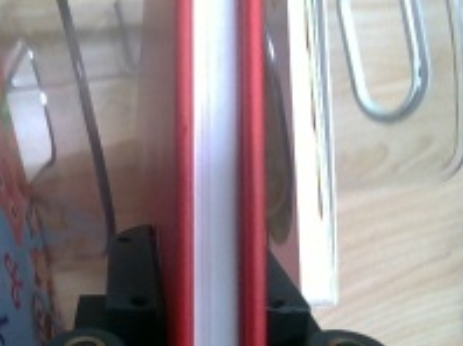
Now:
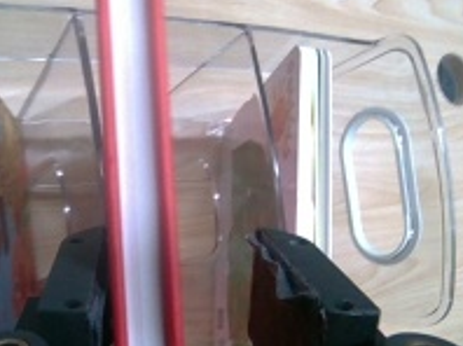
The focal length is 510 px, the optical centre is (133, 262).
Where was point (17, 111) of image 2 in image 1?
out of view
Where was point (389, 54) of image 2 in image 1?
out of view
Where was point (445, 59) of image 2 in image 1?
out of view
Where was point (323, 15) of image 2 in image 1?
out of view
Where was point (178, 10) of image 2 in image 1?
out of view
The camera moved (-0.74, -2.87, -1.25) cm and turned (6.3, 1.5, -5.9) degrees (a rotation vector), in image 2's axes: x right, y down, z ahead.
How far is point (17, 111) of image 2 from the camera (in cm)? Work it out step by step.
In image 1: out of view, so can't triangulate
Depth ≈ 30.8 cm
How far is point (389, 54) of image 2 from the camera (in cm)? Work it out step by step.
In image 1: out of view, so can't triangulate
Depth ≈ 25.7 cm
